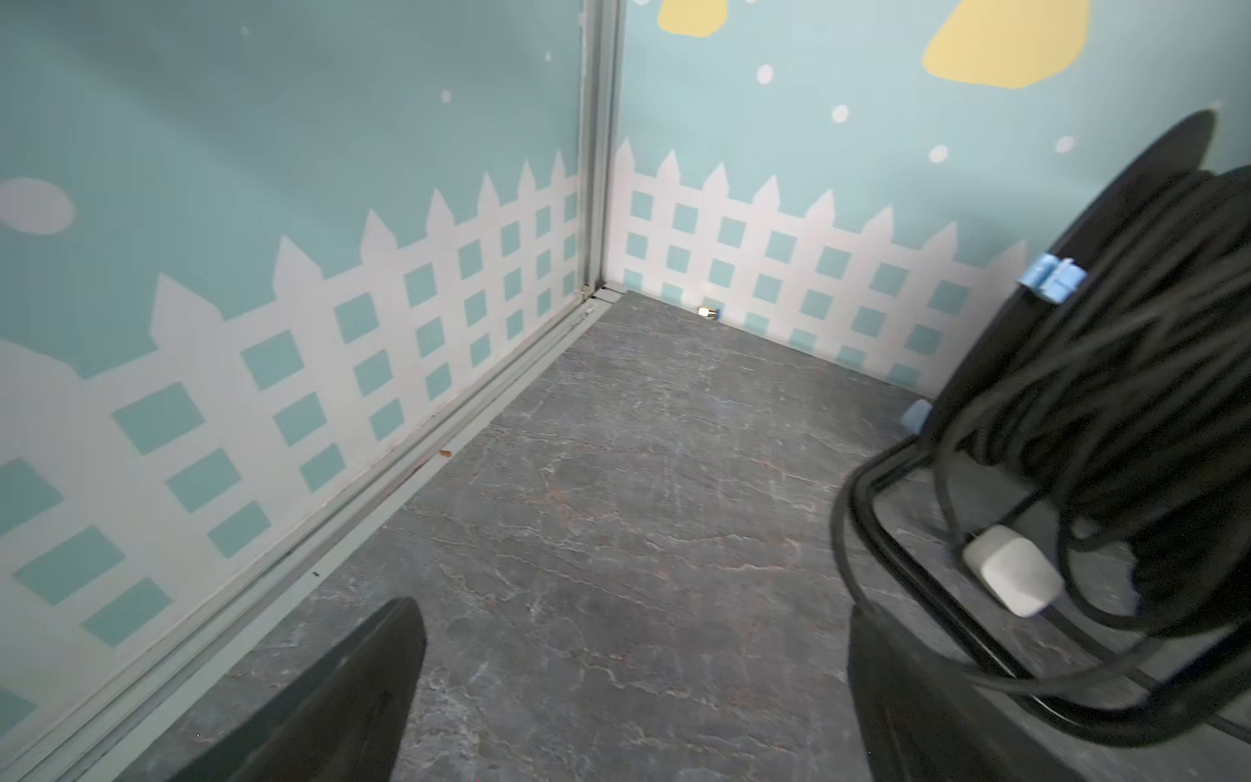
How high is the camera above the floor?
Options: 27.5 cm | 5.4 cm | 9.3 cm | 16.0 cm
27.5 cm
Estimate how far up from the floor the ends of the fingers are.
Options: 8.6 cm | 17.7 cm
17.7 cm
